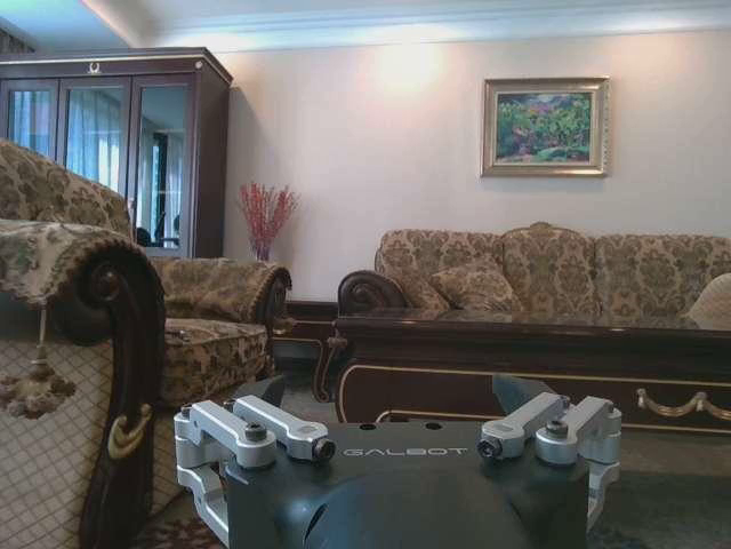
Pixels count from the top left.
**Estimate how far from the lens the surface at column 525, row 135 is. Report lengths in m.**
2.05 meters

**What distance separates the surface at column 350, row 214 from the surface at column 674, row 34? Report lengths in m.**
1.66 meters

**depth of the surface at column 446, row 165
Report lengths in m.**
2.11 meters

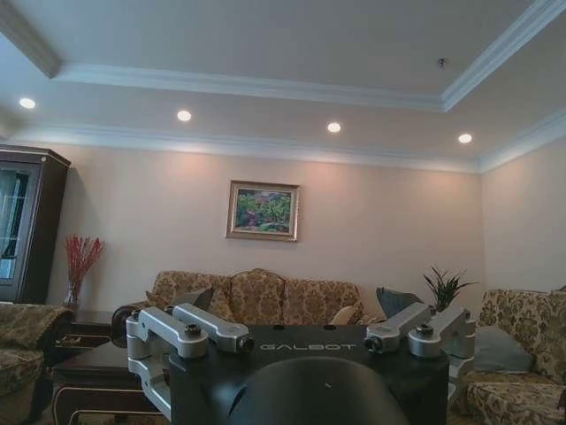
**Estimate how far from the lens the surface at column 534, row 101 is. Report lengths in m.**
2.75 meters

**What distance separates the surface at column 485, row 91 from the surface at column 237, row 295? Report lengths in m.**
2.69 meters

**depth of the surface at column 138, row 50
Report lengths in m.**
2.56 meters

